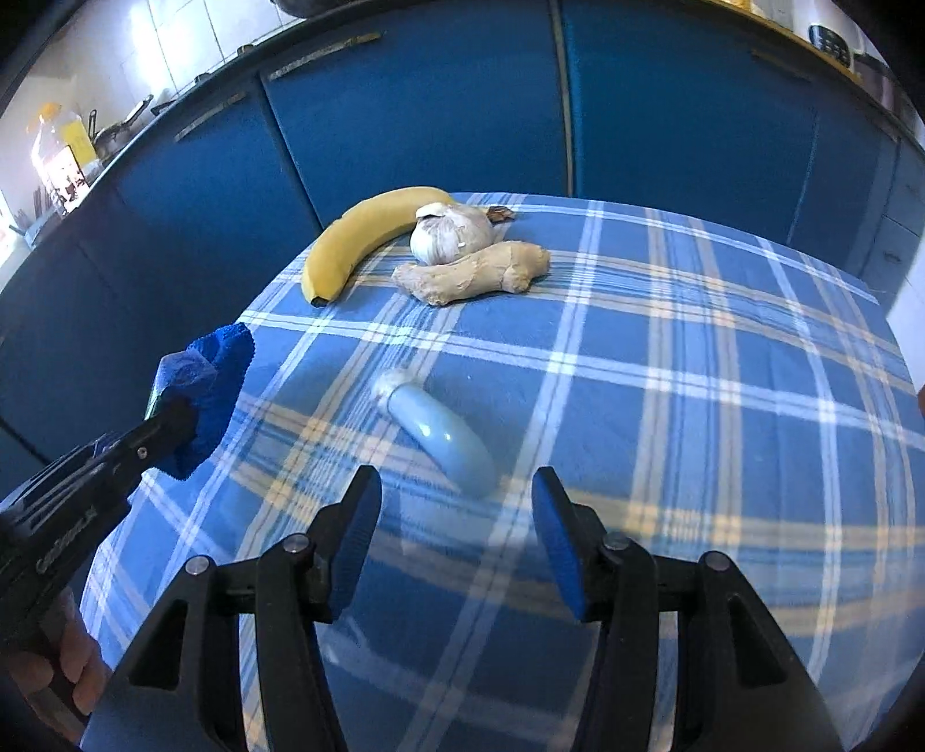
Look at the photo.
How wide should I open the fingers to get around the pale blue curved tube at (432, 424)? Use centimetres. 1.8 centimetres
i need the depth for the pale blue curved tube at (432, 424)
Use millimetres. 133 millimetres
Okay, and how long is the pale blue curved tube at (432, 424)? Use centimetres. 6.7 centimetres
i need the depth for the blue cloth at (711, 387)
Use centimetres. 13.7 centimetres
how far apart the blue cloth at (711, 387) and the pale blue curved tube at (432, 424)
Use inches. 5.1 inches
